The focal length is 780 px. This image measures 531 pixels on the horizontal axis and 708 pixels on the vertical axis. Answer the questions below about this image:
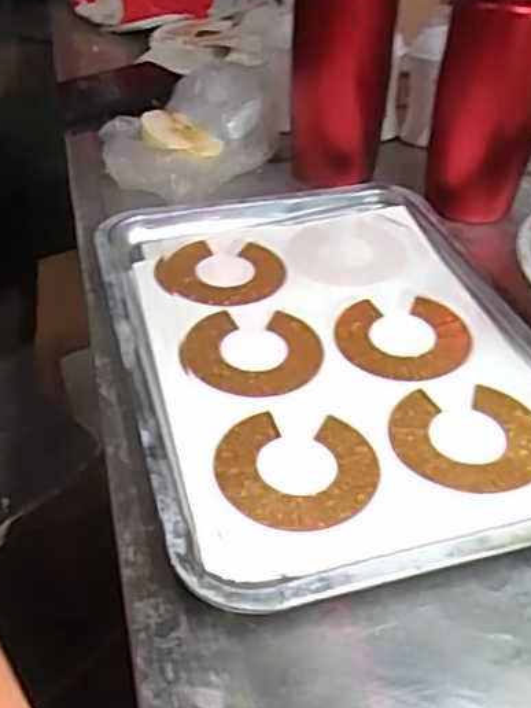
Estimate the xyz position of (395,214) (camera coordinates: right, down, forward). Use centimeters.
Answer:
(10.3, -11.0, 60.8)

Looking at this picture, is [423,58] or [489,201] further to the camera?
[423,58]

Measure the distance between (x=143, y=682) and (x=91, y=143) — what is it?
54.1cm

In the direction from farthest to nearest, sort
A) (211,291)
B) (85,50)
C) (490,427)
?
1. (85,50)
2. (211,291)
3. (490,427)

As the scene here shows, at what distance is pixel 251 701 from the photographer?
1.049 ft

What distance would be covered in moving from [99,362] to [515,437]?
0.800 ft

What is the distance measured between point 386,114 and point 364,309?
0.260m

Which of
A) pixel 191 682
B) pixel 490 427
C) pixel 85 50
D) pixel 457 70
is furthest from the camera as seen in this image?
pixel 85 50

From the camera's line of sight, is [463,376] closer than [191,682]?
No

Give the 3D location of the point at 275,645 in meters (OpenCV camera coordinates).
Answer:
(0.004, 0.124, 0.338)

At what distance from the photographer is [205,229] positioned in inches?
22.89

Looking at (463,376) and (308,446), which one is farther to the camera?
(463,376)

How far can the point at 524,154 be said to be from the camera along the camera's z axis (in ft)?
1.970

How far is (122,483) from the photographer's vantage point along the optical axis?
0.399 metres

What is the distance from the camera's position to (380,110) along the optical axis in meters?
0.705

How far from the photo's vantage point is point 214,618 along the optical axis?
343 mm

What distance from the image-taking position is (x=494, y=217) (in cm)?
63.0

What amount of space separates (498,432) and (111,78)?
2.265ft

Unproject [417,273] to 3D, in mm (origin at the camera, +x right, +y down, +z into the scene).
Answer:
(106, -56, 541)

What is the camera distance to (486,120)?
59.0 centimetres

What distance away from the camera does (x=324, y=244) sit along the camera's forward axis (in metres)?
0.579

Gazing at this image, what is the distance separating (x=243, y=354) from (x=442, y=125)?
273mm

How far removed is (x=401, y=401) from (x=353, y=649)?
0.156 meters
